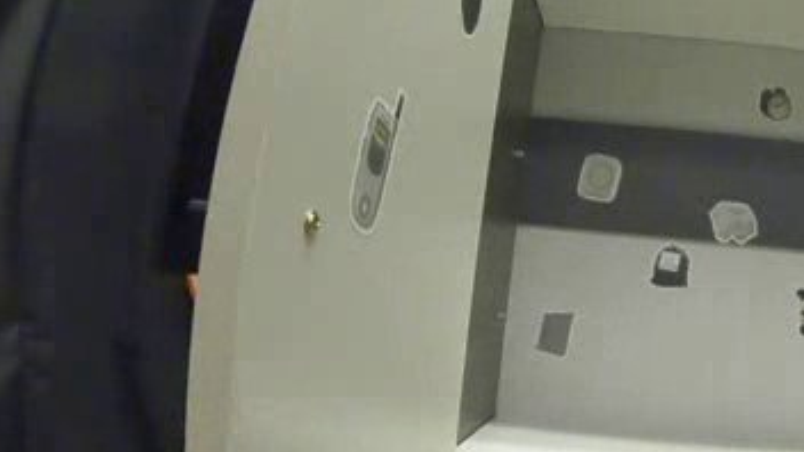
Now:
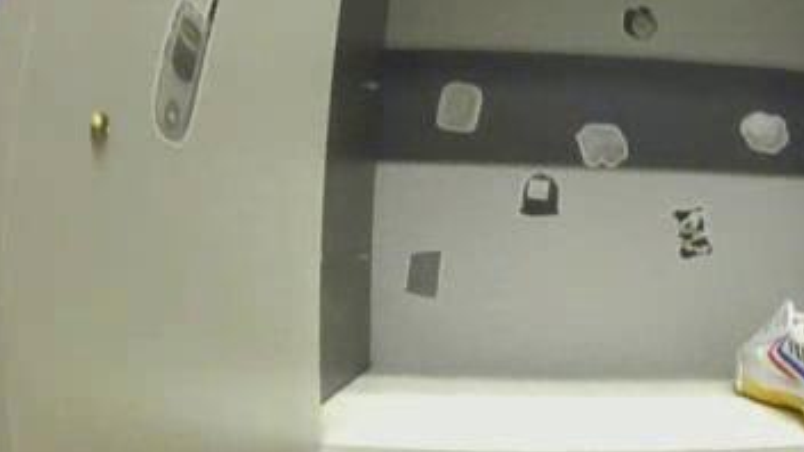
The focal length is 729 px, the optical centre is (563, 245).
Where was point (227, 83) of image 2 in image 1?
[405, 168]
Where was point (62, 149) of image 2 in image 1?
[283, 243]
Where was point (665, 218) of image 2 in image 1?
[789, 295]
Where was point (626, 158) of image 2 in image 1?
[756, 236]
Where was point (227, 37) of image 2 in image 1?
[408, 130]
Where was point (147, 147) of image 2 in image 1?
[345, 236]
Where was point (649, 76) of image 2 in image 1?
[782, 156]
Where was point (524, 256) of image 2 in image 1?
[650, 324]
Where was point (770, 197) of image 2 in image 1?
out of view
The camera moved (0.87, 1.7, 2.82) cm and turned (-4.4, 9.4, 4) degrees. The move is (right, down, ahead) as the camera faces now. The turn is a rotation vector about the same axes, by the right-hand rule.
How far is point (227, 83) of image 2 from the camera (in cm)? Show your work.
Match in image 1: (405, 168)
Lens distortion: too large to triangulate
Estimated depth ≈ 22.8 cm
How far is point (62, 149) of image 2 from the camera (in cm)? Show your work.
Match in image 1: (283, 243)
Lens distortion: too large to triangulate
Estimated depth ≈ 13.1 cm
